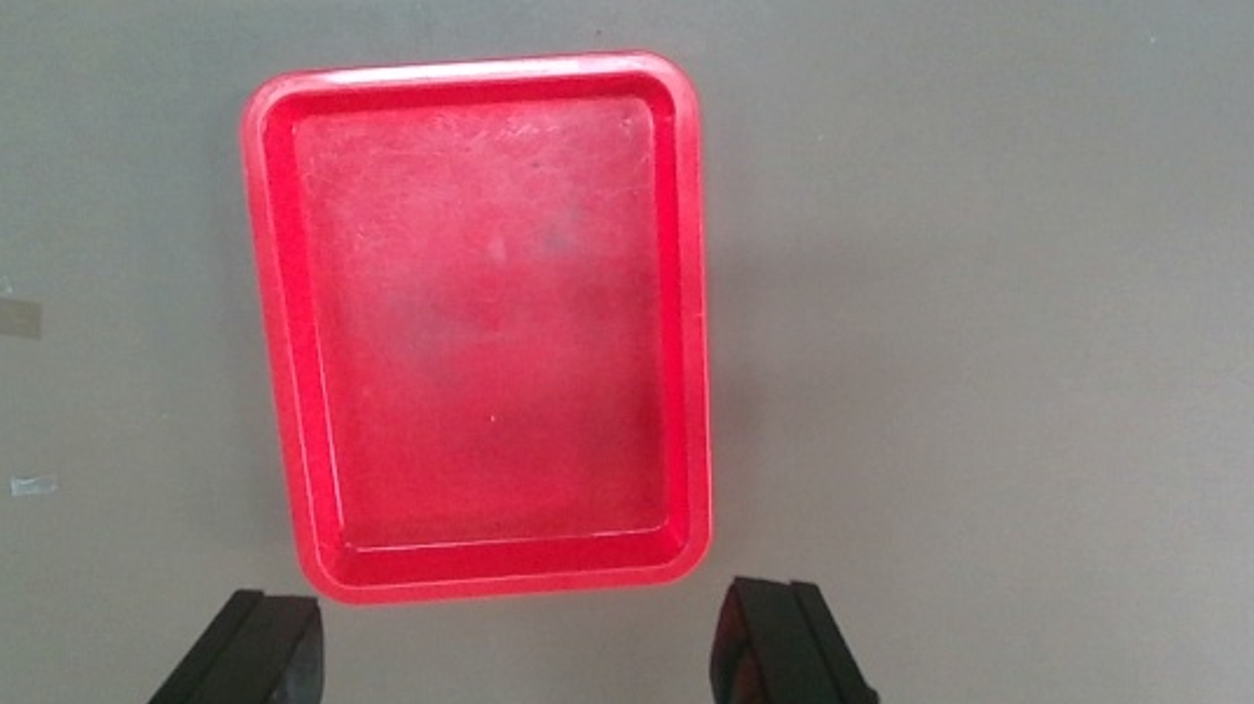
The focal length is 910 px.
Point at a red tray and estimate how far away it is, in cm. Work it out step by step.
Pixel: (480, 230)
Endpoints: (467, 64), (499, 592)
Apparent size = √((499 - 467)² + (592 - 64)²) = 529 px
True size ≈ 32.7 cm
Distance from the camera = focal length · true size / apparent size = 910 · 32.7 / 529 = 56.3 cm
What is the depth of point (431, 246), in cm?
56.2
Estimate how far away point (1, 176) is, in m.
0.546
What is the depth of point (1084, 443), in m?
0.604
